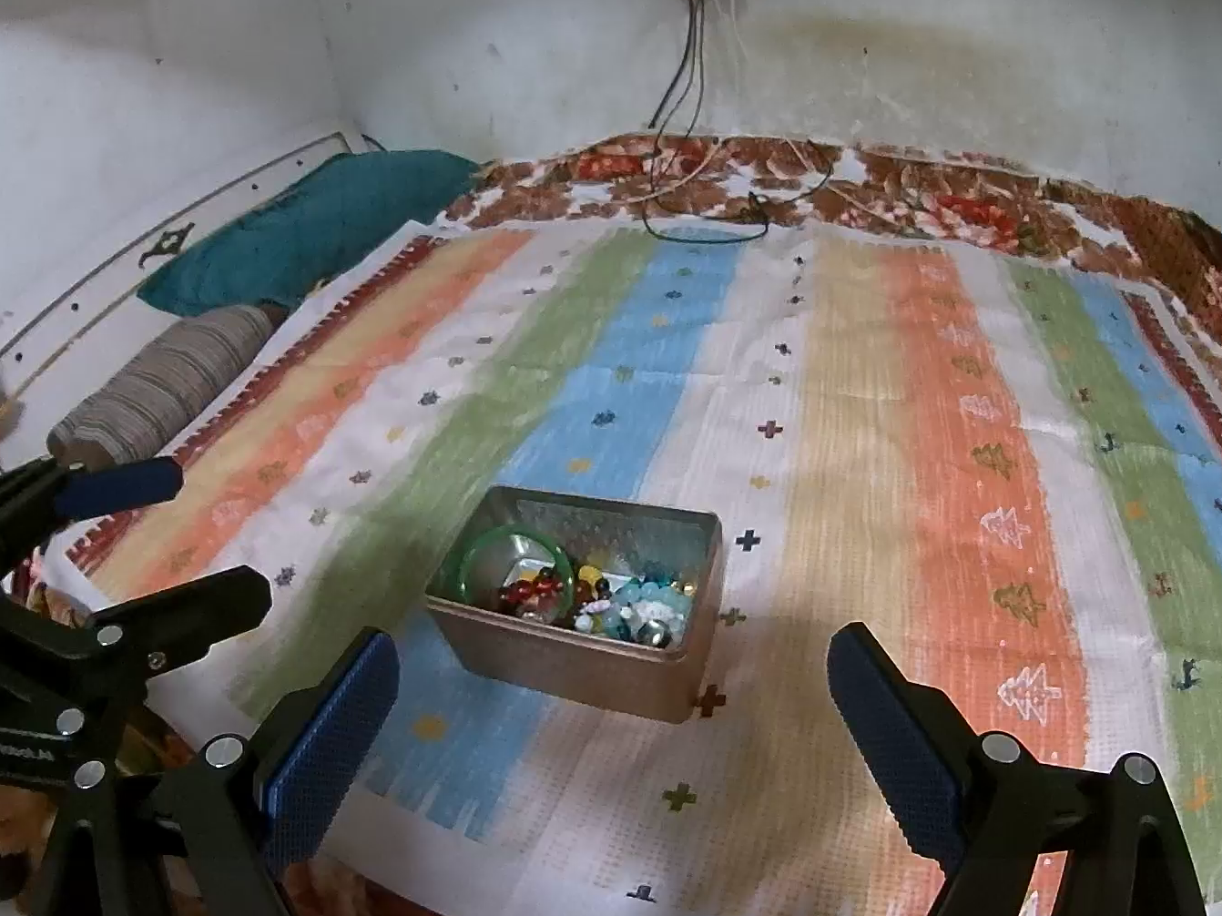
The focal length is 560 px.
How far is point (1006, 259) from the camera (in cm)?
63.5
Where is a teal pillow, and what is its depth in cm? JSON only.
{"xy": [317, 229], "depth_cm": 81.8}
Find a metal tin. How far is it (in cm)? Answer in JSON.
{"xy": [616, 536], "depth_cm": 33.7}
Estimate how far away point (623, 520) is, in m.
0.325
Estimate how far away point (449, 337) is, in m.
0.630
